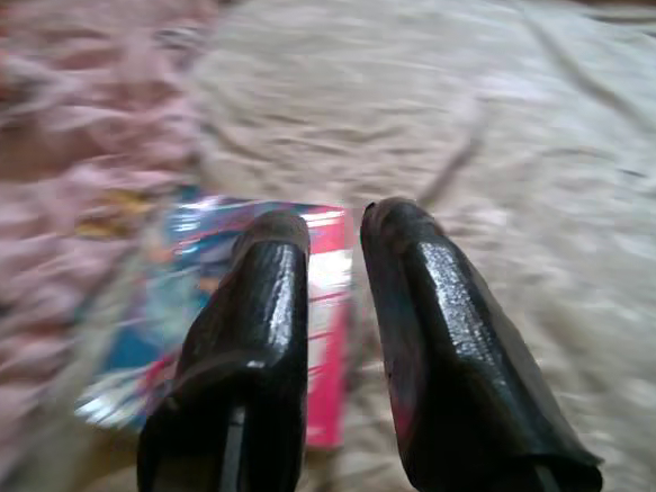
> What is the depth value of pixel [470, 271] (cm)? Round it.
7
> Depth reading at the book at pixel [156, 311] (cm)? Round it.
30
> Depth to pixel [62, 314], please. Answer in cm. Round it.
29
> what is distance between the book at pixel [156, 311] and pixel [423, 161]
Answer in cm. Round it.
30
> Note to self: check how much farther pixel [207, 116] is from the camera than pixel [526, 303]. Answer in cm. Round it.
19
